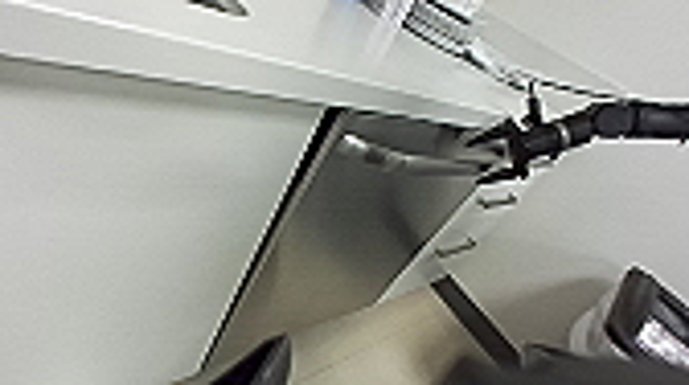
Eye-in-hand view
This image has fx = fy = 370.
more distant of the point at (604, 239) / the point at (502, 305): the point at (502, 305)
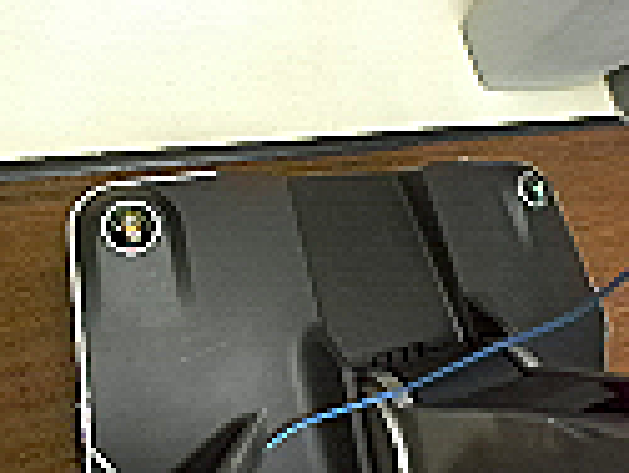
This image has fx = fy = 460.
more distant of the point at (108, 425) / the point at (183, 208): the point at (183, 208)
